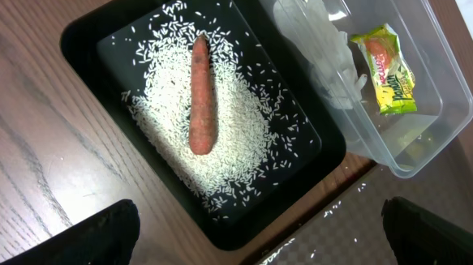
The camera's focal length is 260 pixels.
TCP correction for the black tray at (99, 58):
left 163 mm, up 11 mm
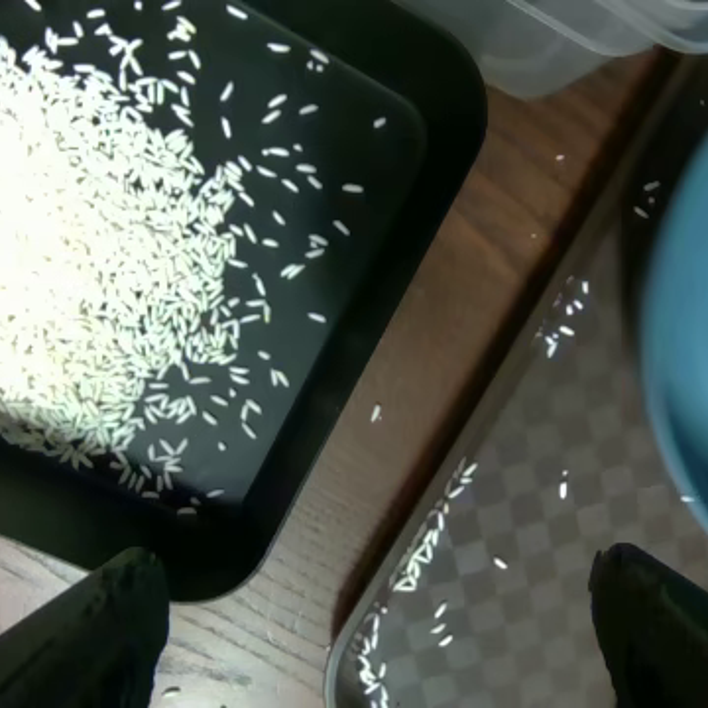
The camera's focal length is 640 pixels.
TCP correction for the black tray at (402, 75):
right 9 mm, up 63 mm
